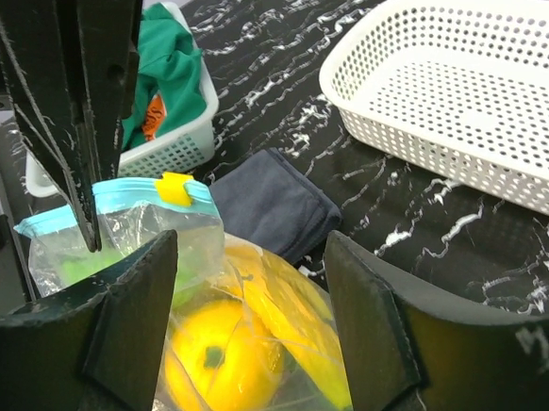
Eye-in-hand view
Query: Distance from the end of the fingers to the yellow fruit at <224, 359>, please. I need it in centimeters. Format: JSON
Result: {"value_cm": 10.4}
